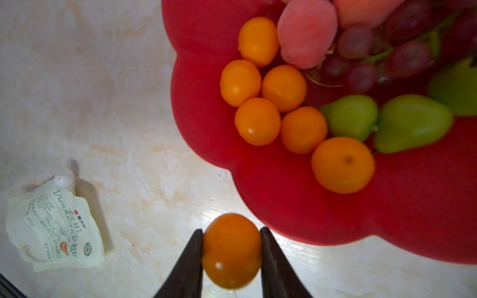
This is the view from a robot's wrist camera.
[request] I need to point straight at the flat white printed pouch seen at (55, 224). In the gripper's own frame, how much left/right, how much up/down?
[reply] It's 29.1 centimetres to the left and 15.2 centimetres down in the gripper's frame.
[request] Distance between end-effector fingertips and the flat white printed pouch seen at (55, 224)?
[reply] 35.3 centimetres away.
